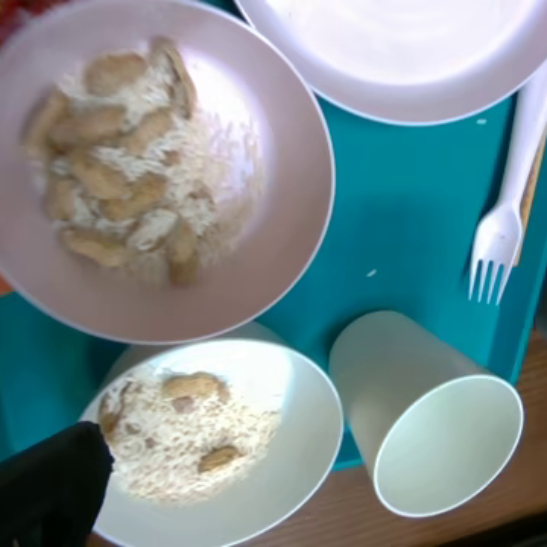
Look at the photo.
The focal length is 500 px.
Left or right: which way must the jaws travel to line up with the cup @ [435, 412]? right
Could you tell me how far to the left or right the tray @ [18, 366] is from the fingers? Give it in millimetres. left by 144 millimetres
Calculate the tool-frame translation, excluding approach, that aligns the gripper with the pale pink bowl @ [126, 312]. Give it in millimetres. left by 80 millimetres, down by 21 millimetres
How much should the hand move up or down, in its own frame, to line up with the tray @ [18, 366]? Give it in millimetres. down by 61 millimetres
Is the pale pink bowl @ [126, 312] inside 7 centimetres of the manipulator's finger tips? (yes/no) no
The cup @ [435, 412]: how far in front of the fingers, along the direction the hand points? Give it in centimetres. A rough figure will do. approx. 14 centimetres
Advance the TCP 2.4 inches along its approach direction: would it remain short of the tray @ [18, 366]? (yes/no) yes
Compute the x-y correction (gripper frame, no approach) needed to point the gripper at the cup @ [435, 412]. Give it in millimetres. right by 50 millimetres, down by 111 millimetres
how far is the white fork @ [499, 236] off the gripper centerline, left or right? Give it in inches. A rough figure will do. right by 3 inches
